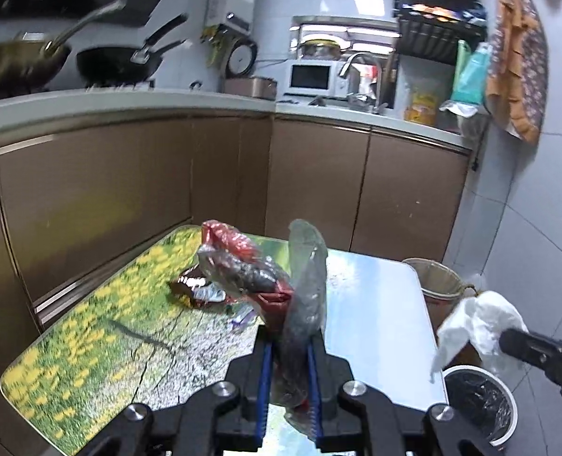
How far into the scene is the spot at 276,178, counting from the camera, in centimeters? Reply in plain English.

The spot at 276,178 is at a depth of 139.2 cm.

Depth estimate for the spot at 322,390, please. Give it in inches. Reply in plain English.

The spot at 322,390 is at a depth of 2.8 in.

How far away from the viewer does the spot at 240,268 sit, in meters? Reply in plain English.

In camera coordinates, the spot at 240,268 has a depth of 0.110 m.

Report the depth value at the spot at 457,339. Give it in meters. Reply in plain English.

From where the picture was taken, the spot at 457,339 is about 0.129 m away.

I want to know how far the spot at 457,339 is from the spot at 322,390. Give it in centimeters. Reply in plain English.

The direct distance between the spot at 457,339 and the spot at 322,390 works out to 10.4 cm.

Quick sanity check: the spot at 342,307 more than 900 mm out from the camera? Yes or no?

no

